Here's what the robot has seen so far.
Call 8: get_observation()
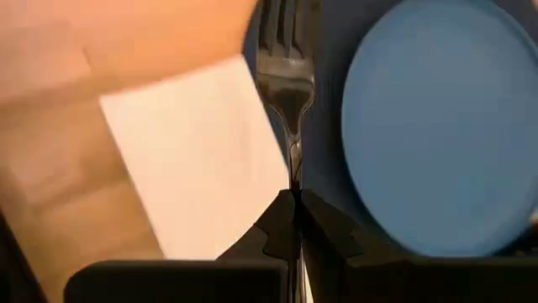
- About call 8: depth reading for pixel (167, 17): 0.227 meters
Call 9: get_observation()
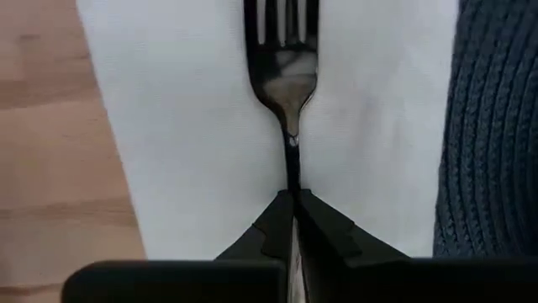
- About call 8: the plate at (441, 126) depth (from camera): 0.290 meters
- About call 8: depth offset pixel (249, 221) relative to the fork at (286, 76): 0.138 meters
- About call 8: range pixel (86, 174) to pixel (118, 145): 0.034 meters
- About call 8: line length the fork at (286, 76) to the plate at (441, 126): 0.255 meters
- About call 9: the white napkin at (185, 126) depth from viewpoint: 0.111 meters
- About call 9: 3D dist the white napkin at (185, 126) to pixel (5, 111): 0.082 meters
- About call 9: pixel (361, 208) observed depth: 0.118 meters
